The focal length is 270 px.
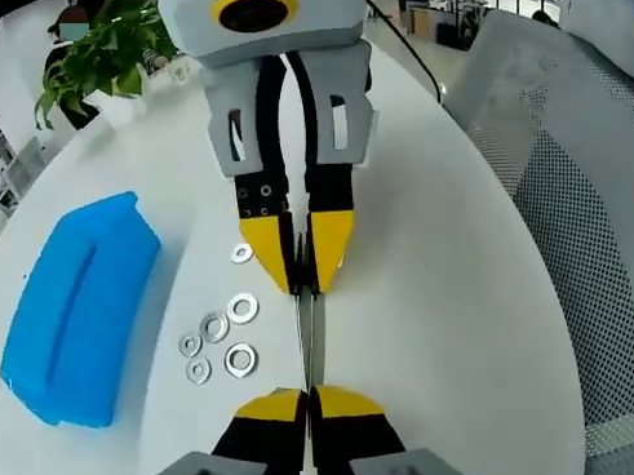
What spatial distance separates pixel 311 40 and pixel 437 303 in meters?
0.145

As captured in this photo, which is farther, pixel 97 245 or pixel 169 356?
pixel 97 245

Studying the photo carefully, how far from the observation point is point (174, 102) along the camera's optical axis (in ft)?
1.625

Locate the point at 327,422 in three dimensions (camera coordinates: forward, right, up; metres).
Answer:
(0.073, 0.004, -0.059)

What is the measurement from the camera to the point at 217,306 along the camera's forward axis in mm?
155

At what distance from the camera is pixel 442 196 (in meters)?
0.189

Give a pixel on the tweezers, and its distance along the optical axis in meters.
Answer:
(304,334), 0.137 meters

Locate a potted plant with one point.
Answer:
(109,63)

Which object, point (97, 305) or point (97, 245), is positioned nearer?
point (97, 305)

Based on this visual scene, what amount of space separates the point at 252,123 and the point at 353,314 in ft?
0.362

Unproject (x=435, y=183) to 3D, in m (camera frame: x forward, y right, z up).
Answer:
(0.199, 0.094, 0.044)

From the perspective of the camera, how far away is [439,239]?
165mm

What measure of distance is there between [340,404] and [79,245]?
27.1 cm

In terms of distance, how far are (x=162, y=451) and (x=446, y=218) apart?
23.2 centimetres

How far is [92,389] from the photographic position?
10.1cm

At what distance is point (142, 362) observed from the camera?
13.5cm

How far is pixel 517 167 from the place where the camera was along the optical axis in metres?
0.213

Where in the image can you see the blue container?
[83, 305]

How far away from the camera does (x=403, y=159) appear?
0.224 metres

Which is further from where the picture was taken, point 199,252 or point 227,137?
point 199,252
